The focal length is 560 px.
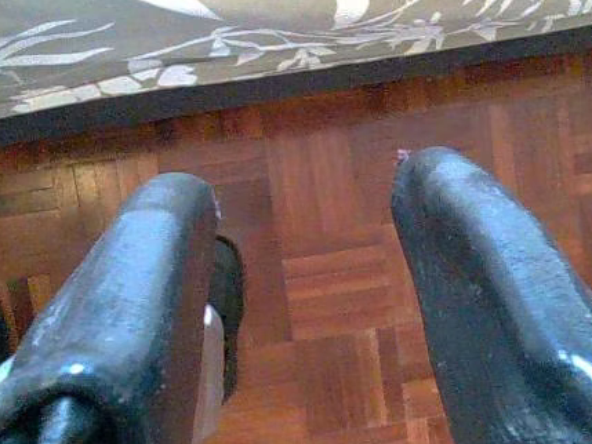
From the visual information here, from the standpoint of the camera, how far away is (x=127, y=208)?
77mm

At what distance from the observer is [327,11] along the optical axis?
0.38m

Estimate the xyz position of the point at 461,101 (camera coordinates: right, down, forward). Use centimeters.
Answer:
(20.7, -14.9, 69.1)

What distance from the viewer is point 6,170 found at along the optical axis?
67.5cm

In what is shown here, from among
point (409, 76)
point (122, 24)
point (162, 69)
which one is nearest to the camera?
point (122, 24)

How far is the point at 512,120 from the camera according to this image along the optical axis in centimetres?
69.9

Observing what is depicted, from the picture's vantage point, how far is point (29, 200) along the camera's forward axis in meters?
0.68

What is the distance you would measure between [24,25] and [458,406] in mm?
338

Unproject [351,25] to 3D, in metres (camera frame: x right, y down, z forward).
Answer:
(0.040, -0.140, 0.403)

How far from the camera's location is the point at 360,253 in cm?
70.3

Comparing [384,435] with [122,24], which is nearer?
[122,24]

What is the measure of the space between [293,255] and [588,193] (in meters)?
0.39

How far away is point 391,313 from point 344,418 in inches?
6.06

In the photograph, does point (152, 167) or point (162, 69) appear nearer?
point (162, 69)

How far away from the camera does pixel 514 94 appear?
2.280 ft

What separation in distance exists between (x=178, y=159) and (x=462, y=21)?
374 mm

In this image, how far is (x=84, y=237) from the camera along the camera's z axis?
0.68m

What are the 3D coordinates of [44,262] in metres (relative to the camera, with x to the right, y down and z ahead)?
(-0.307, 0.051, 0.685)

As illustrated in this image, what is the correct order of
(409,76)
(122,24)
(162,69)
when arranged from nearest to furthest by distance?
(122,24) < (162,69) < (409,76)

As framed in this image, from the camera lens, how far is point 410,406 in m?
0.73

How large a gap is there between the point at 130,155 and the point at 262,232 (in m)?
0.18

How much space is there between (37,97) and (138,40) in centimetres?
12.5

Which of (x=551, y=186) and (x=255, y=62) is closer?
(x=255, y=62)
